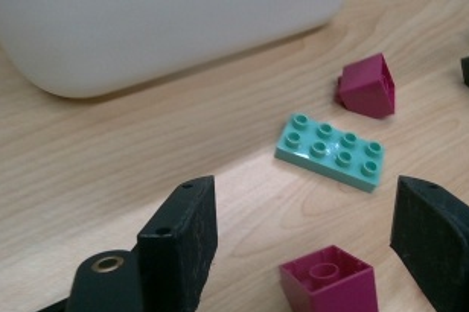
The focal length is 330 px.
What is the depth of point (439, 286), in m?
0.08
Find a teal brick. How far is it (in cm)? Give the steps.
Location: (328, 149)
Endpoints: (282, 133), (381, 170)
Apparent size = sqrt((381 - 282)^2 + (170 - 133)^2) = 106 px
Physical size ≈ 6.2 cm
Distance from the camera = focal length * physical size / apparent size = 330 * 6.2 / 106 = 19.3 cm
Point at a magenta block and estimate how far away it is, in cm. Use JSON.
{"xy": [328, 277], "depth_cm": 14.2}
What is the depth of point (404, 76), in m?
0.27
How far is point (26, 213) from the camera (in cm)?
15.8
